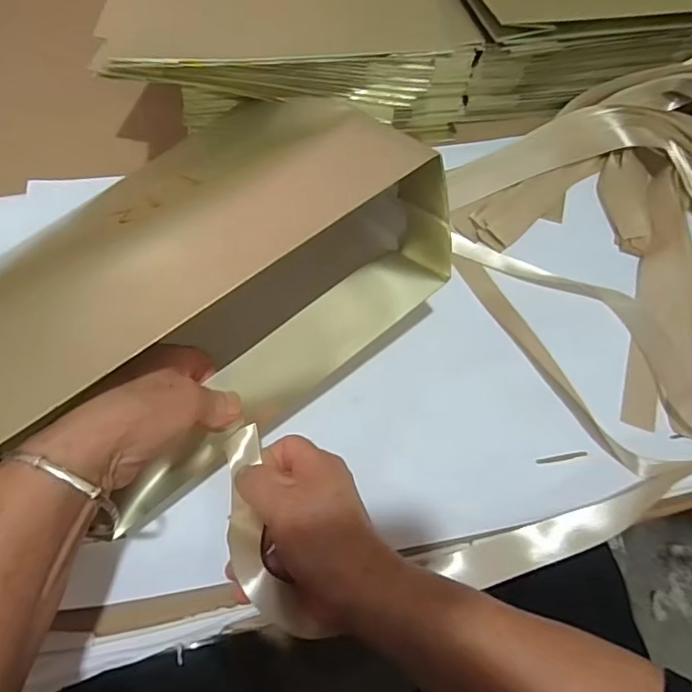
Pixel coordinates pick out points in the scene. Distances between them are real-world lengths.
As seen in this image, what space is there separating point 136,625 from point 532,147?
56.5 centimetres

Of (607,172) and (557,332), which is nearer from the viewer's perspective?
(557,332)

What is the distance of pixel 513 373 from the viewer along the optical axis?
1.509 feet

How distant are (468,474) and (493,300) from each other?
16.1 cm

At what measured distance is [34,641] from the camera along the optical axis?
25.5 cm

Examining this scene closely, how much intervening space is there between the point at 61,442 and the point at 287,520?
0.424 ft

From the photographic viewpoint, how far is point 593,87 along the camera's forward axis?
61.6 centimetres

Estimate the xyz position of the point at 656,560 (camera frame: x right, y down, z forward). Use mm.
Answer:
(579, 395, 1106)

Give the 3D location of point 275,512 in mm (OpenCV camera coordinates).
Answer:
(-41, 94, 317)

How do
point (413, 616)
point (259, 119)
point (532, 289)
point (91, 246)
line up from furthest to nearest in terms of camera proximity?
point (532, 289)
point (259, 119)
point (91, 246)
point (413, 616)

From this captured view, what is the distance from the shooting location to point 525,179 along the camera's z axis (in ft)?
1.876

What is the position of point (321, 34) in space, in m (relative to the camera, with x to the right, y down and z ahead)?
(-0.024, -0.305, 0.493)

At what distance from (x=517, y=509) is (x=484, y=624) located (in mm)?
136

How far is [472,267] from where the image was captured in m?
0.519

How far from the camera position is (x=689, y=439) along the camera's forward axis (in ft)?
1.438

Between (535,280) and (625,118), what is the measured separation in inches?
9.31

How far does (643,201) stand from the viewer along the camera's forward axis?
570 mm

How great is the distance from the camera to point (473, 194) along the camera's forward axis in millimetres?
555

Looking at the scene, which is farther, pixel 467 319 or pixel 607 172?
pixel 607 172

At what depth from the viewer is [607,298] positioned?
0.501 metres

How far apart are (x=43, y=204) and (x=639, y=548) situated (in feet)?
3.871

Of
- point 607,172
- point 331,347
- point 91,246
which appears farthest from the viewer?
point 607,172

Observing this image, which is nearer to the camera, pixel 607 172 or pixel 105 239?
pixel 105 239
